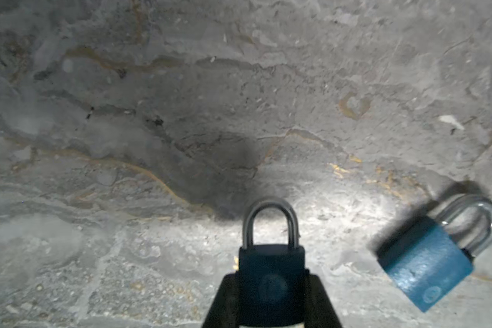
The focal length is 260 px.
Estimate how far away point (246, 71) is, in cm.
11.3
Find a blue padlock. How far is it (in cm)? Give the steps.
Location: (425, 263)
Edges: (422, 218), (470, 273)
Span in the image = √((470 - 422)² + (273 - 218)²) = 73 px
Actual span ≈ 3.5 cm
Depth = focal length · actual span / span in the image = 260 · 3.5 / 73 = 12.5 cm
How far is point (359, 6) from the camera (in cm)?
11.2
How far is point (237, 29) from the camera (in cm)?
11.0
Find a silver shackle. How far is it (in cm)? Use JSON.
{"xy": [469, 201], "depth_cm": 12.7}
